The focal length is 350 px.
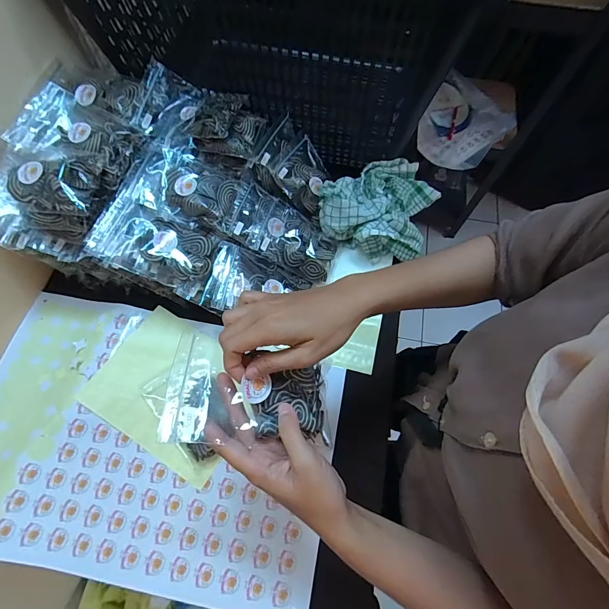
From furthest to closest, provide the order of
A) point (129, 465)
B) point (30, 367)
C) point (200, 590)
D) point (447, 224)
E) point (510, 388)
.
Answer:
point (447, 224) > point (30, 367) > point (129, 465) > point (200, 590) > point (510, 388)

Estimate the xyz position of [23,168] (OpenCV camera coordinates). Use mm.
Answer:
(-325, -157, 402)

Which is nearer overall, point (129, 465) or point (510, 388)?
point (510, 388)

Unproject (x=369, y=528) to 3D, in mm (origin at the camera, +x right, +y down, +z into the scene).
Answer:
(50, 171, 266)

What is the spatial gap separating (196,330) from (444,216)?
1330 mm

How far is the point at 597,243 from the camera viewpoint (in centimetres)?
25.1

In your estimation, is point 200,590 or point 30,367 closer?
point 200,590

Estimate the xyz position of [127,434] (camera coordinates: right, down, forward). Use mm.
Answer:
(-234, 172, 458)

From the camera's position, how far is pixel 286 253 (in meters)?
0.52

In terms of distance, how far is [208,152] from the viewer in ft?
1.64

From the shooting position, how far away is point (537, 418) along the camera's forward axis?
6.30 inches

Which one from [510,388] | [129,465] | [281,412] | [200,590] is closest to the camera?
[510,388]

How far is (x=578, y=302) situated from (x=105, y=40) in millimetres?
634

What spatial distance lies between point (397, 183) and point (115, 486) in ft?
1.99

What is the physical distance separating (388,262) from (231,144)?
0.29 meters

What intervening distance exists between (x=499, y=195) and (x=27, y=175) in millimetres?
1677

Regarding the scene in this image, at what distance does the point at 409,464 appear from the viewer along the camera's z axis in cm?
43.0

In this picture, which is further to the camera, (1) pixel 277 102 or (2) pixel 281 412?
(1) pixel 277 102

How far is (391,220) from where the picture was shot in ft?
1.76

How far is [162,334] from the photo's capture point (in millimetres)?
503

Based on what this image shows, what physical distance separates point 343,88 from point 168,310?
400 mm

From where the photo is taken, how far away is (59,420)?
45.2cm

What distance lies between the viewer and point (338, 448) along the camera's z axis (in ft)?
1.73
